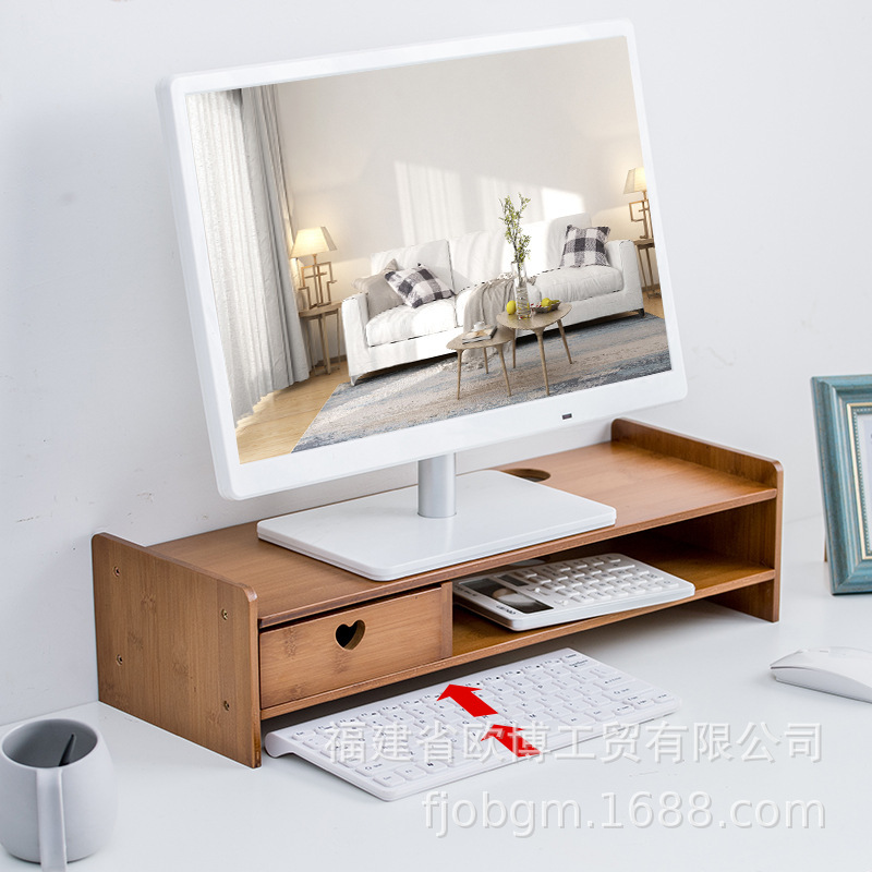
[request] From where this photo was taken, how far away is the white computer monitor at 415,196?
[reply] That's 54 inches.
